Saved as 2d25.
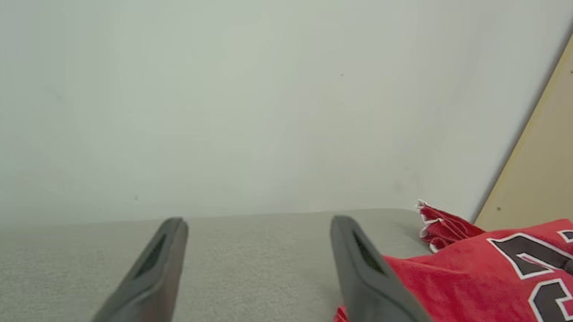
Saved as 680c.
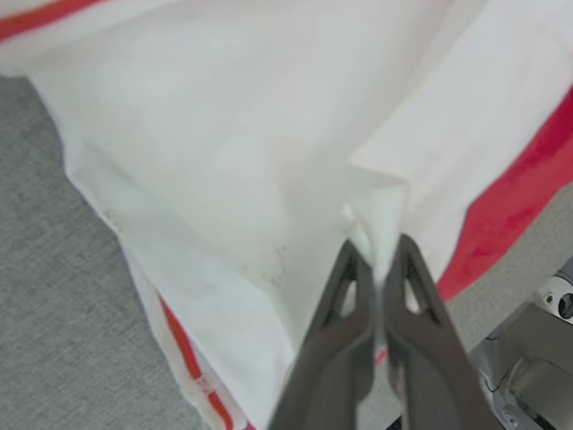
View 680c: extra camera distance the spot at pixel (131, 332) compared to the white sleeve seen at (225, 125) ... 0.9in
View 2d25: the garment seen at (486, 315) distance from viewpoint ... 10.5in
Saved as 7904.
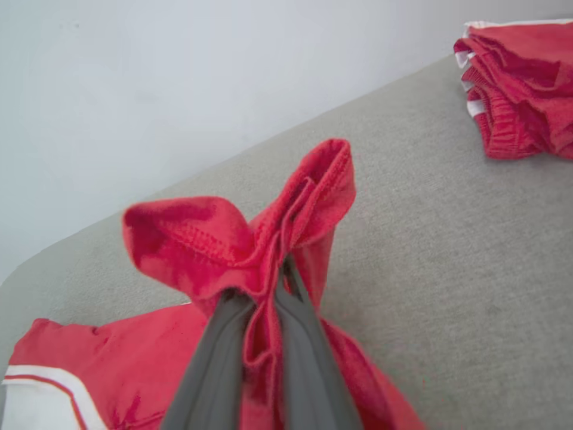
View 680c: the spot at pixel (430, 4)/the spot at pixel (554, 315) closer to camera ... the spot at pixel (430, 4)
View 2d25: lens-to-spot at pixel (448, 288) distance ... 11.0in
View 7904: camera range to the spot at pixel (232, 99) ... 23.8in
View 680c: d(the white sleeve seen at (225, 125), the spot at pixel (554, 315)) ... 15.7in
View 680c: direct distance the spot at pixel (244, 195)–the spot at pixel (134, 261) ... 1.4in
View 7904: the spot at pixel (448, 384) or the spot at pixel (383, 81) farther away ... the spot at pixel (383, 81)
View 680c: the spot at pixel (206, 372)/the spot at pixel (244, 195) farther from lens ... the spot at pixel (206, 372)
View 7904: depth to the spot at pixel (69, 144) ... 25.6in
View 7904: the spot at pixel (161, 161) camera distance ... 27.5in
